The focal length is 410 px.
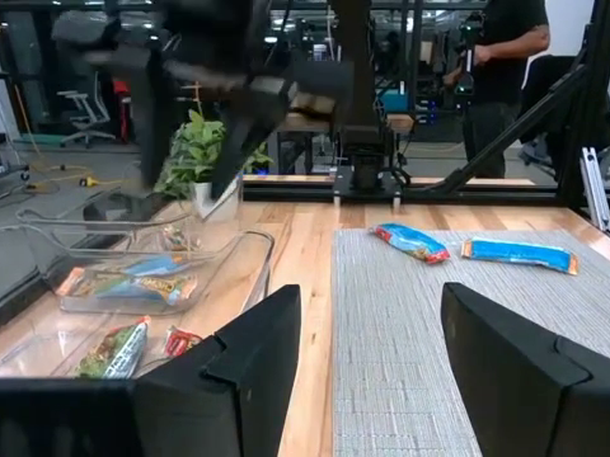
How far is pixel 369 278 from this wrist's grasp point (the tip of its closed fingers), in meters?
0.382

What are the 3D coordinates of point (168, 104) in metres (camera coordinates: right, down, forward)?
(-0.085, -0.078, 0.267)

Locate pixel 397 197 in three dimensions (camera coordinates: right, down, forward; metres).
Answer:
(0.165, -0.055, 0.724)

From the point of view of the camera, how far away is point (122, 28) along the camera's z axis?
25.7 cm

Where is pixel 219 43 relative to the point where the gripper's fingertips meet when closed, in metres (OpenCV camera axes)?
(-0.071, -0.133, 0.149)

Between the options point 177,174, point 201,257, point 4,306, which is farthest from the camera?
point 177,174

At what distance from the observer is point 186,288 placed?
44.3 centimetres

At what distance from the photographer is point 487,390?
0.078 m

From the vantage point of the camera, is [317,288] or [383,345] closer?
[383,345]

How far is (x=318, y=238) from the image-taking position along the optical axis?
60.6cm

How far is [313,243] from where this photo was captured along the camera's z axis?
58.7 cm

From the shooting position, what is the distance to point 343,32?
575 mm

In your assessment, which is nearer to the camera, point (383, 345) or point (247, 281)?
point (383, 345)

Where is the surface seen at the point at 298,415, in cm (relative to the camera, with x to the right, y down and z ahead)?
(-0.5, 13.6, 29.8)

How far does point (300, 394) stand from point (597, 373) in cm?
28.6

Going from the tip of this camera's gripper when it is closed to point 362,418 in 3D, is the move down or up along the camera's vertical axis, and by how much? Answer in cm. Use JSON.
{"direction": "down", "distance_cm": 11.7}

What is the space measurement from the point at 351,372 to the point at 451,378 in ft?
0.268

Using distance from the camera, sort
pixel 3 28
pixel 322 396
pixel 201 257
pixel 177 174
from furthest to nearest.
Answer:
pixel 3 28 → pixel 177 174 → pixel 201 257 → pixel 322 396

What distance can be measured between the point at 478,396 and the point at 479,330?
0.014 metres

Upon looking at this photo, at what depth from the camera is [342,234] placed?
0.614m

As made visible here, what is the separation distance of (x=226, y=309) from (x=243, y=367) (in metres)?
0.384

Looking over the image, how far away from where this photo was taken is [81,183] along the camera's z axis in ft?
13.666

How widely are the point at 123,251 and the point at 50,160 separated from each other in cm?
520.6

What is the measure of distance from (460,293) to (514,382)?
29 millimetres

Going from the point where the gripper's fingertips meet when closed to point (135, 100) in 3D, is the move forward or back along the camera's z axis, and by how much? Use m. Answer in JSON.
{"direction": "forward", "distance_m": 0.154}

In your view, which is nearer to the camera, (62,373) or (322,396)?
(322,396)

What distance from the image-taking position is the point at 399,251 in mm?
548
